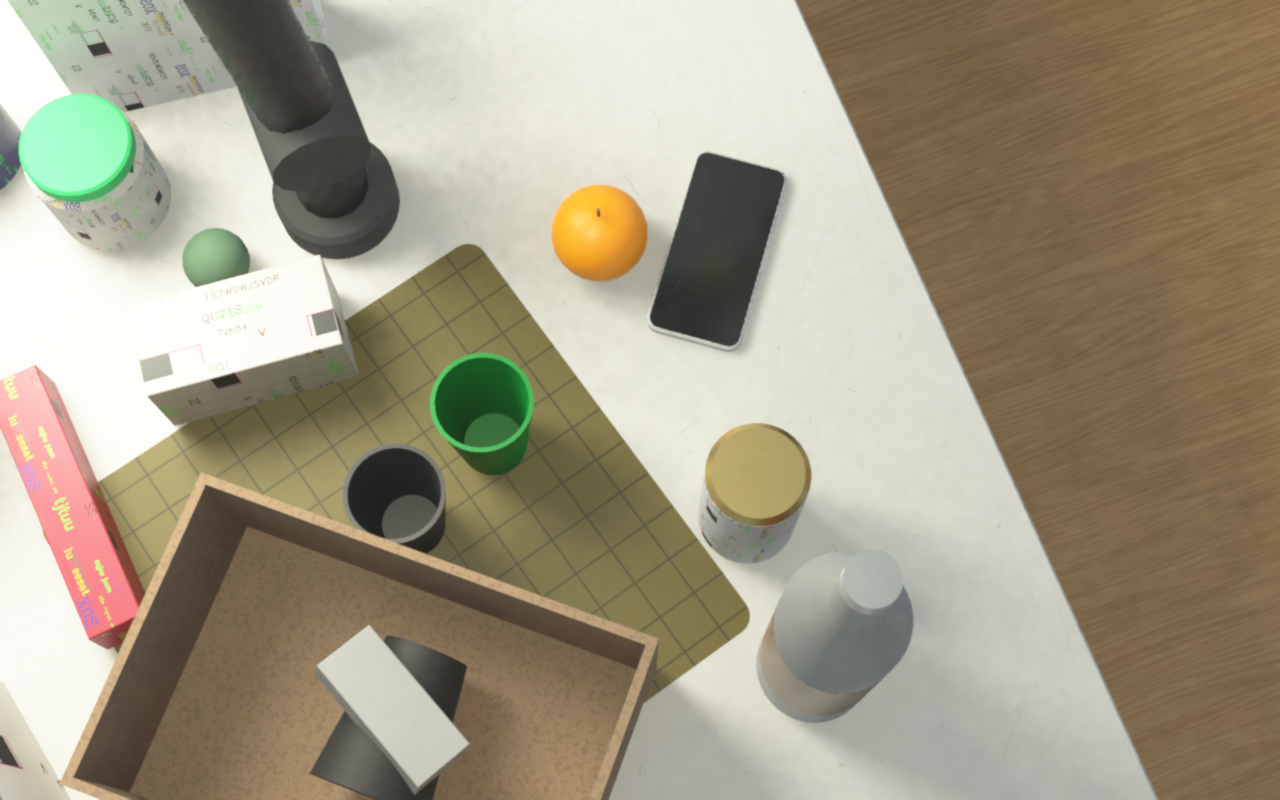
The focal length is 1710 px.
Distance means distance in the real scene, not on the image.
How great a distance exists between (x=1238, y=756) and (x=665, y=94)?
3.205 ft

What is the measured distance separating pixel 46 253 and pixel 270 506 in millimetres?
316

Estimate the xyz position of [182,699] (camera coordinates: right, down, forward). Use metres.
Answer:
(-0.302, 0.198, 1.127)

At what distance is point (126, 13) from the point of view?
3.727 ft

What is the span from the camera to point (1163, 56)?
199.1 centimetres

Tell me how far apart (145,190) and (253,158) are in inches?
3.76

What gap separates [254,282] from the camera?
114.0 cm

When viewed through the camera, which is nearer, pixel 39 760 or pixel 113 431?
pixel 39 760

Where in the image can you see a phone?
(717, 251)

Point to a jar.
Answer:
(94, 172)

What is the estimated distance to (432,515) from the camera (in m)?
1.16

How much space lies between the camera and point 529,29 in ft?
4.18

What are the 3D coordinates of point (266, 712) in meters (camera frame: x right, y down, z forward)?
(-0.246, 0.206, 1.125)

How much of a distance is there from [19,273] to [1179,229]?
127.3cm

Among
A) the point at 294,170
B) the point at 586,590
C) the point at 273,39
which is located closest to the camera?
the point at 273,39

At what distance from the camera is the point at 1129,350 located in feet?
6.19

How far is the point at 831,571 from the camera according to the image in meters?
0.93

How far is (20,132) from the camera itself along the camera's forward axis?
1239 mm

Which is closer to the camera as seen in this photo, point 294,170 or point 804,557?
point 294,170
